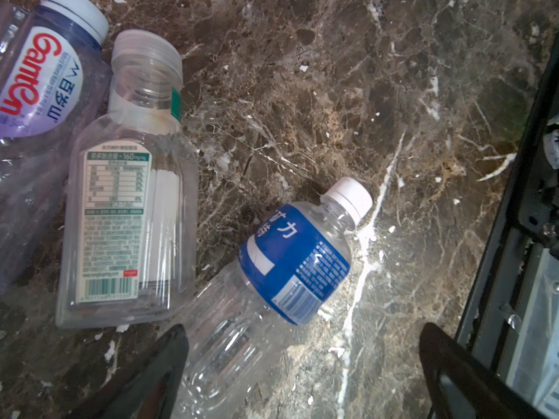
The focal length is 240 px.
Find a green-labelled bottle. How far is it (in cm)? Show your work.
Position in the image: (128, 231)
Endpoints: (122, 324), (151, 33)
Apparent size = √((151 - 122)² + (324 - 33)²) = 292 px
Actual size ≈ 16.1 cm
Depth = focal length × actual size / apparent size = 240 × 16.1 / 292 = 13.2 cm
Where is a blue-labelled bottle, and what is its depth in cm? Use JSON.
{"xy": [291, 260], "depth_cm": 13.2}
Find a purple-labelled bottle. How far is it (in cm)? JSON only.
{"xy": [26, 89], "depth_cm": 12.9}
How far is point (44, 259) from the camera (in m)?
0.16
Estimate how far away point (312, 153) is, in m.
0.21
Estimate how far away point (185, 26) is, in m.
0.20
